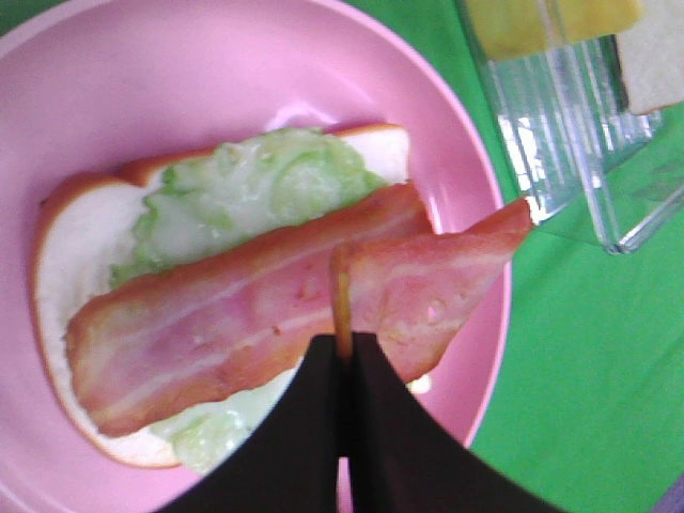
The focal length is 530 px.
true distance the point at 609,346 to the point at 301,208: 238mm
distance from the point at 60,141 to the point at 91,262: 36mm
distance from camera to the point at 60,141: 152mm
